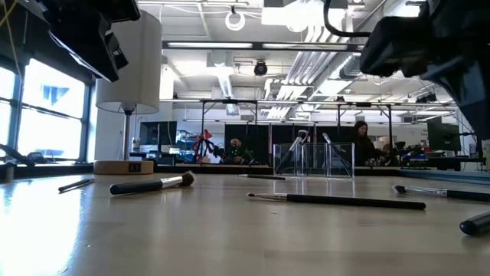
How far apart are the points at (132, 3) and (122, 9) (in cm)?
1.7
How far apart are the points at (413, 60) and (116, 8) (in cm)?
38.1
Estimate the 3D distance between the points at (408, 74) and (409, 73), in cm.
0.4
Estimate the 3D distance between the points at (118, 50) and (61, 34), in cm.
10.8
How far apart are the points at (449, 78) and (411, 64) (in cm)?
6.0
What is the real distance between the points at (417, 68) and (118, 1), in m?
0.386
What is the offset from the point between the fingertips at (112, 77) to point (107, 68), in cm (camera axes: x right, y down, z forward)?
-0.3, -1.0, -0.5
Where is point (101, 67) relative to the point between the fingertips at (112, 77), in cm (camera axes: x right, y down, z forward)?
-1.0, -1.1, -0.6
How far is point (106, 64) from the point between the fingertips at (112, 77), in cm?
1.7
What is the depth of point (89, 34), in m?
0.304
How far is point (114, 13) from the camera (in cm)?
34.5
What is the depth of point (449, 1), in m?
0.224
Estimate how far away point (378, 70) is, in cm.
25.6
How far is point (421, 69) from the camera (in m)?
0.299
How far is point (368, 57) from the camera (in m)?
0.240
